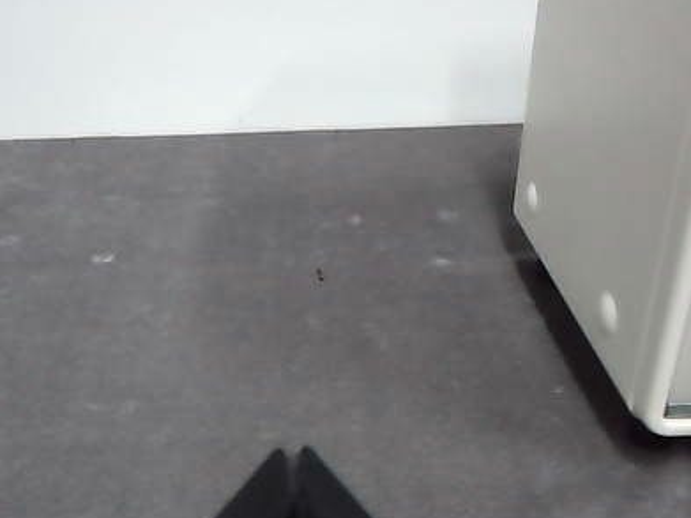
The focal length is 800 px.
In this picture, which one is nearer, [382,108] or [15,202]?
[15,202]

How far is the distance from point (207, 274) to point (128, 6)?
30.9 centimetres

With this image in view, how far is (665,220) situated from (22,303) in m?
0.35

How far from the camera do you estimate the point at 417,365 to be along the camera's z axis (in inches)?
16.30

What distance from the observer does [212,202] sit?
60.1 cm

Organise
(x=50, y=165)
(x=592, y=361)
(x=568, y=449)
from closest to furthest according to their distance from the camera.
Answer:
(x=568, y=449) → (x=592, y=361) → (x=50, y=165)

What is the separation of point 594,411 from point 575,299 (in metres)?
0.05

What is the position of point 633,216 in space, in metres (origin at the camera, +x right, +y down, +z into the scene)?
(0.114, -0.017, 0.327)

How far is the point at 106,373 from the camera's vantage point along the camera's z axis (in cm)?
40.3

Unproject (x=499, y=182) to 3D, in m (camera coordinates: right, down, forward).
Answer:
(0.118, -0.059, 0.631)

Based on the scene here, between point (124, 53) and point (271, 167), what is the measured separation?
17.3cm

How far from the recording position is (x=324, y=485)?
104 mm

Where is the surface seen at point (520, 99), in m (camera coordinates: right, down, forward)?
(0.160, -0.146, 0.753)

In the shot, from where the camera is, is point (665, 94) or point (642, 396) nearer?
point (665, 94)

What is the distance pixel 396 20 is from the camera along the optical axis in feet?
2.33

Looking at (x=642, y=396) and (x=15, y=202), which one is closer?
(x=642, y=396)

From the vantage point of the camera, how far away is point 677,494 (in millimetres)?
334

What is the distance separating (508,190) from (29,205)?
36.3cm

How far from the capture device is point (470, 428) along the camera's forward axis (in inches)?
14.54

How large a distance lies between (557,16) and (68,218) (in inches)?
14.16

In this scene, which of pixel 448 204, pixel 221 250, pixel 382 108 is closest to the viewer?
pixel 221 250

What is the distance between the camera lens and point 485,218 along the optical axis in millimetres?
574

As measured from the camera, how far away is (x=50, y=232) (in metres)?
0.55
